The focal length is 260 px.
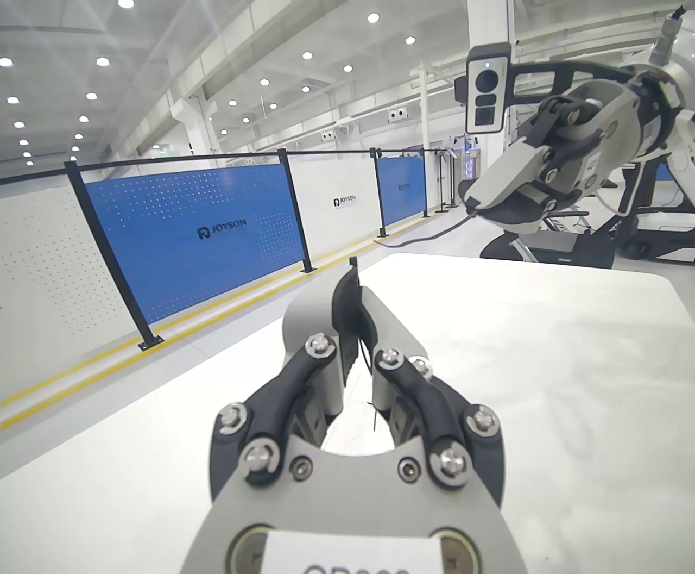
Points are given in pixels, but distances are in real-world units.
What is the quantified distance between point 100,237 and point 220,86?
17.001 feet

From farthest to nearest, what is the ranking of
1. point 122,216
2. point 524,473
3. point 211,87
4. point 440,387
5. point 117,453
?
point 211,87 > point 122,216 > point 117,453 > point 524,473 > point 440,387

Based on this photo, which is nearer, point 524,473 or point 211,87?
point 524,473

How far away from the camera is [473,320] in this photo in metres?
0.404

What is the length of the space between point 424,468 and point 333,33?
624.9 cm

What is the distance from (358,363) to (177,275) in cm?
190.6

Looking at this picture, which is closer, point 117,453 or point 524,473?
point 524,473

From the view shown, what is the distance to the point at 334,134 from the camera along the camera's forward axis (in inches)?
212.52

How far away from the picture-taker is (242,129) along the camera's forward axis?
5737 millimetres

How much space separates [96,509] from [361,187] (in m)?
3.376

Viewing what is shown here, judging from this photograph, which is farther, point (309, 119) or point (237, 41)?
point (309, 119)

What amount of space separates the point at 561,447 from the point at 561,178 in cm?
21.7

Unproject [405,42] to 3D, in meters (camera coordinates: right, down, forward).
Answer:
(0.936, -4.455, 4.487)

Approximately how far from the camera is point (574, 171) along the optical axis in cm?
16.4

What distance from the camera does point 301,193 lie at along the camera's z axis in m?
2.561

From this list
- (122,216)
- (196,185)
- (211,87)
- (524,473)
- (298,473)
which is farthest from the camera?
(211,87)

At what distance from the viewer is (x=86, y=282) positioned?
55.25 inches

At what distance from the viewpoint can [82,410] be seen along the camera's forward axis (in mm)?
1225

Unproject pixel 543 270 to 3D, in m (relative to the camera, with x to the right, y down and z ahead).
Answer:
(0.392, -0.034, 0.526)

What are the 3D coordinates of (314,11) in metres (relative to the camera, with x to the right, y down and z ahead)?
(-0.623, -4.371, 3.833)

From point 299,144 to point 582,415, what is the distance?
635.2 centimetres

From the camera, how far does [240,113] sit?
553.0cm

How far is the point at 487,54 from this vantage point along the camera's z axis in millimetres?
192
